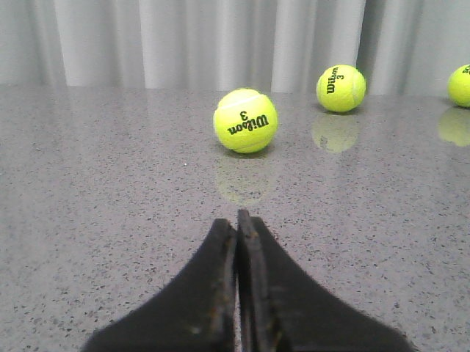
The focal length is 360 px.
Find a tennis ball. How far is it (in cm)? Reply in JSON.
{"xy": [245, 115], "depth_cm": 35.9}
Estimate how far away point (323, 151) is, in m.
0.401
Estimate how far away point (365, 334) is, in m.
0.060
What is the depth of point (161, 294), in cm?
7.4
